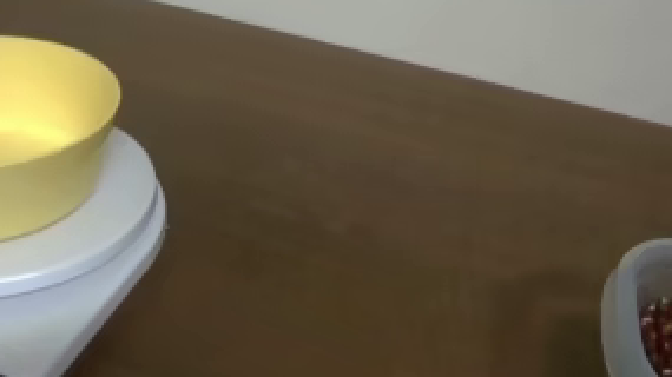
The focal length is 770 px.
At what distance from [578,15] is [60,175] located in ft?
1.361

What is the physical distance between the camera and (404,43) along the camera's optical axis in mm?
624

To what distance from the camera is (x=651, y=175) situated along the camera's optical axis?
523 millimetres

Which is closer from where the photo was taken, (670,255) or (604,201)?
(670,255)

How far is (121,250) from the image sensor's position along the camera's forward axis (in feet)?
1.128

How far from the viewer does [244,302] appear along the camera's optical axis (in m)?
0.368

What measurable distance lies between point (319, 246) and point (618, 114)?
1.030 feet

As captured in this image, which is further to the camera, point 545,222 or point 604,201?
point 604,201

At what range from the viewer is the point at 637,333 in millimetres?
274

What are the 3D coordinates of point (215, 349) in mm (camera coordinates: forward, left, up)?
(341, 52, -70)

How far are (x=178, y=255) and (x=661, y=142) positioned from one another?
14.91 inches

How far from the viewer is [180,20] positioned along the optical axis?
641mm

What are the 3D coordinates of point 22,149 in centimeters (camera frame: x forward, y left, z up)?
(37.2, 15.1, 1.9)

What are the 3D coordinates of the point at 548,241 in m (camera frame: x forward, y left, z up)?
(0.441, -0.122, -0.030)

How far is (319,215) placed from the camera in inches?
17.11

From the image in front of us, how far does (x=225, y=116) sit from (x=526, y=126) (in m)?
0.222

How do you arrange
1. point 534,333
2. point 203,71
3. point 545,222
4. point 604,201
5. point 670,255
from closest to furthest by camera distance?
1. point 670,255
2. point 534,333
3. point 545,222
4. point 604,201
5. point 203,71

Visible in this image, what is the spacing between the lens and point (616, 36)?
1.878 ft

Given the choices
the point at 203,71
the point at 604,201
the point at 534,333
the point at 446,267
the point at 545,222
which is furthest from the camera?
the point at 203,71

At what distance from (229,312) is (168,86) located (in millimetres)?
231

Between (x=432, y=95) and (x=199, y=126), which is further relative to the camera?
(x=432, y=95)

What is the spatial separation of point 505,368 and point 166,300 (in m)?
0.159

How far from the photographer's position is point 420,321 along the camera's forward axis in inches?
14.67
